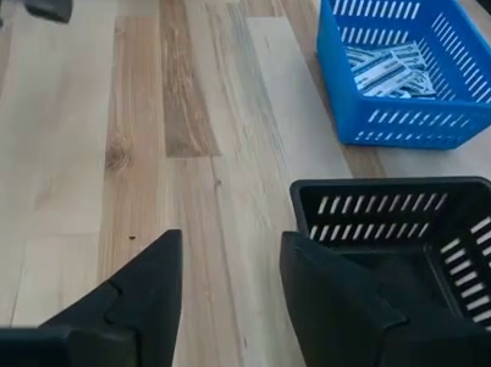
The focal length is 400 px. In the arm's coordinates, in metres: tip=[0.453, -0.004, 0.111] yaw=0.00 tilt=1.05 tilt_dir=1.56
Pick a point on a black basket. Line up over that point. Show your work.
Black basket: pixel (431, 229)
Going straight down, the gripper lands at: (206, 363)
Error right in the image ≈ 0.135 m
Error up in the image ≈ 0.072 m
Image right, in the arm's axes = (cos(yaw), sin(yaw)) = (cos(0.00), sin(0.00)) = (1.000, 0.000)
Image up, in the arm's axes = (-sin(yaw), cos(yaw)) = (0.000, 1.000)
Move = error right × image right + error up × image up = 0.135 × (1.000, 0.000) + 0.072 × (0.000, 1.000) = (0.135, 0.072) m
Goal = tip + move = (0.453, -0.004) + (0.135, 0.072) = (0.588, 0.068) m
Distance to move = √(0.135² + 0.072²) = 0.153 m
Lined up before moving (within 0.02 m)? 0.153 ≥ 0.02, so no
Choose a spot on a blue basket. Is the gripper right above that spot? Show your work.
Blue basket: pixel (378, 16)
Going straight down, the gripper lands at: (206, 363)
Error right in the image ≈ 0.152 m
Error up in the image ≈ 0.277 m
Image right, in the arm's axes = (cos(yaw), sin(yaw)) = (cos(0.00), sin(0.00)) = (1.000, 0.000)
Image up, in the arm's axes = (-sin(yaw), cos(yaw)) = (0.000, 1.000)
Move = error right × image right + error up × image up = 0.152 × (1.000, 0.000) + 0.277 × (0.000, 1.000) = (0.152, 0.277) m
Goal = tip + move = (0.453, -0.004) + (0.152, 0.277) = (0.605, 0.273) m
Distance to move = √(0.152² + 0.277²) = 0.316 m
Lined up (within 0.02 m)? 0.316 ≥ 0.02, so no
